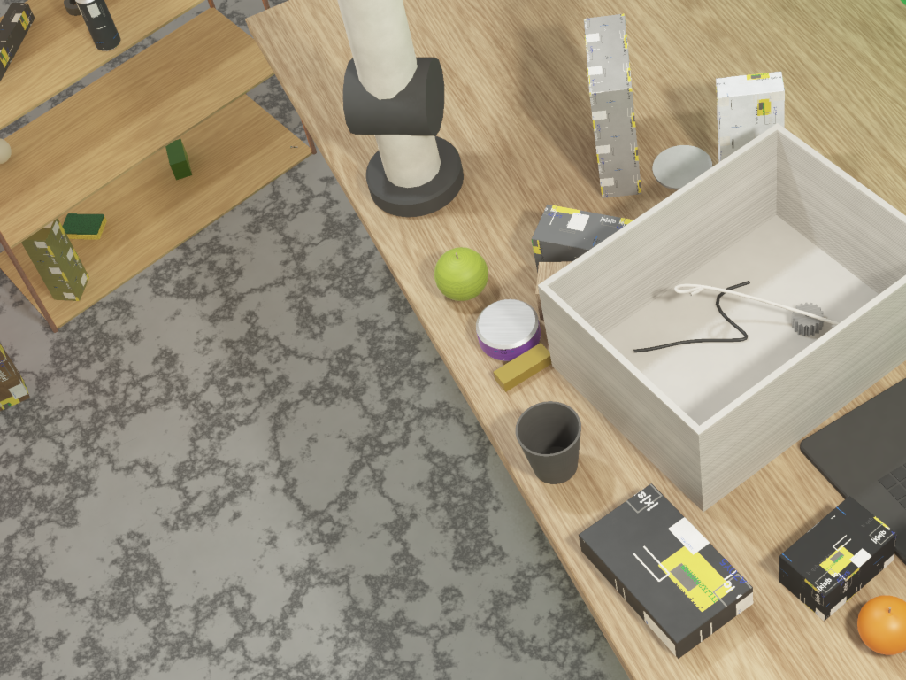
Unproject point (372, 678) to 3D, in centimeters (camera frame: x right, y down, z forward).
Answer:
(-14.8, 62.0, 283.1)

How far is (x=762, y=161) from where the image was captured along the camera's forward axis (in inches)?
80.54

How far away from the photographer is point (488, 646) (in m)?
2.832

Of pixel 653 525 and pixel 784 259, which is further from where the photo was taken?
pixel 784 259

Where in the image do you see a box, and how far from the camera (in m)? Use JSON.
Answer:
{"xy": [837, 558], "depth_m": 1.752}

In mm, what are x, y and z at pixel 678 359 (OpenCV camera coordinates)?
(296, 25, 2028)

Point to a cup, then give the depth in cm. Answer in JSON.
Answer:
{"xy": [550, 437], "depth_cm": 196.3}

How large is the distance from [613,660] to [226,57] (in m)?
1.638

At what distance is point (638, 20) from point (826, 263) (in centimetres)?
57.7

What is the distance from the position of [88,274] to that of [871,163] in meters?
1.985

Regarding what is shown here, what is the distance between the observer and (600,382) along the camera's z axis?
193.5 cm

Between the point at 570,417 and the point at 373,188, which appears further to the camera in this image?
the point at 373,188

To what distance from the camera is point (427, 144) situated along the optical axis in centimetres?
220.6

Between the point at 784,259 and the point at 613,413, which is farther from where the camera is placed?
the point at 784,259

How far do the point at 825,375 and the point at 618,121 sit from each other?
18.66 inches

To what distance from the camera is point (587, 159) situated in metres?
2.276

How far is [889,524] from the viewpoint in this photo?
1823 mm

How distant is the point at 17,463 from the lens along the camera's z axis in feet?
10.709

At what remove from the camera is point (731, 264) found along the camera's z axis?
2.110 m
